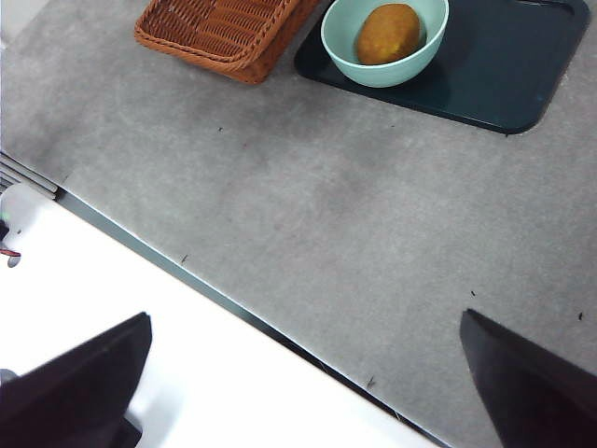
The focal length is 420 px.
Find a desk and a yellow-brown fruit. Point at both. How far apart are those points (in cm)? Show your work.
Desk: pixel (308, 215), depth: about 40.5 cm
Yellow-brown fruit: pixel (387, 35), depth: about 40.5 cm
Difference in the image plane: about 18.9 cm
Depth difference = 40.5 - 40.5 = 0.0 cm
Distance = sqrt(difference in the image plane^2 + depth difference^2) = sqrt(18.9^2 + 0.0^2) = 18.9 cm
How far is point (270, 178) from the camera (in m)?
0.43
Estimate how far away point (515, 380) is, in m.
0.10
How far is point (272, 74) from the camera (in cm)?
49.5
